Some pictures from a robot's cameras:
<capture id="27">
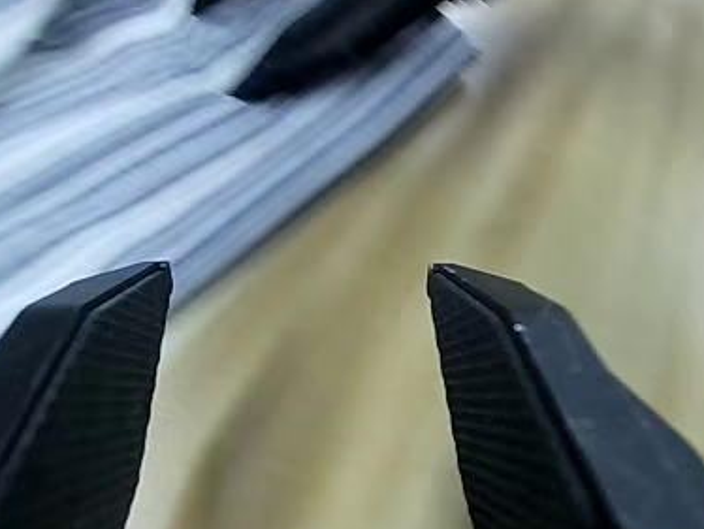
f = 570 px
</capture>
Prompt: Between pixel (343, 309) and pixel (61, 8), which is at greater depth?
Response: Pixel (61, 8)

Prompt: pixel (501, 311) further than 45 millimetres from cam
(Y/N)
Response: Y

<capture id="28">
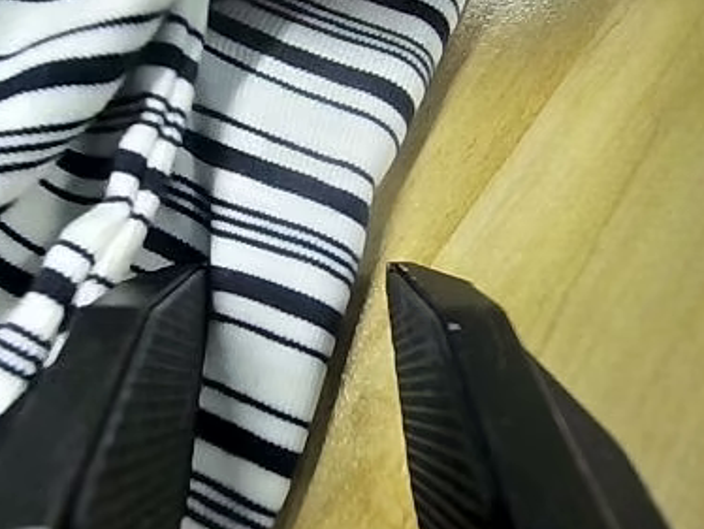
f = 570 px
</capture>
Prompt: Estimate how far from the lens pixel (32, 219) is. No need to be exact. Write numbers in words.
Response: Eighty-five millimetres

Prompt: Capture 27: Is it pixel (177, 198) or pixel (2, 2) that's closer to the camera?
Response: Pixel (177, 198)

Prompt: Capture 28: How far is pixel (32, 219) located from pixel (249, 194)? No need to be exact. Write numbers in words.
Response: Thirty-four millimetres

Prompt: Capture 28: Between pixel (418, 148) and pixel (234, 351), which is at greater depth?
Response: Pixel (418, 148)

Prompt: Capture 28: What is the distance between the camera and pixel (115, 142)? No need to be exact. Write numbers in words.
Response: Eighty-eight millimetres

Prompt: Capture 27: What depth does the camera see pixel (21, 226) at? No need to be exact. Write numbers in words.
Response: One hundred thirty-eight millimetres

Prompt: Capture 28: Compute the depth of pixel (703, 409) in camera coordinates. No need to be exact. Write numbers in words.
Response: One hundred nine millimetres

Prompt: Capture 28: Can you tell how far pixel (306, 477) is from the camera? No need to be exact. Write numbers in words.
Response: One hundred five millimetres

